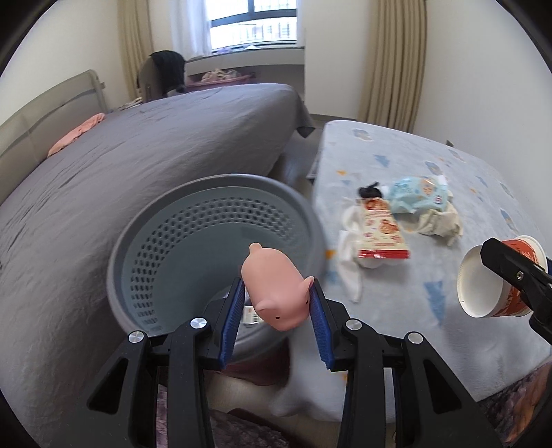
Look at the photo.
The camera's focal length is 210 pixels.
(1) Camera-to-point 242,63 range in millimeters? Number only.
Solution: 1727
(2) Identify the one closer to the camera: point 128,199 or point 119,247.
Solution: point 119,247
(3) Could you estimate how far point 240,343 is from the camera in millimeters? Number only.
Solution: 143
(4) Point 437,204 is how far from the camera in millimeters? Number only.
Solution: 215
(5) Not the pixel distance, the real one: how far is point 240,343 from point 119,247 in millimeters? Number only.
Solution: 204
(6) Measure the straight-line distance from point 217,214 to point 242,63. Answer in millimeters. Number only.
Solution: 2259
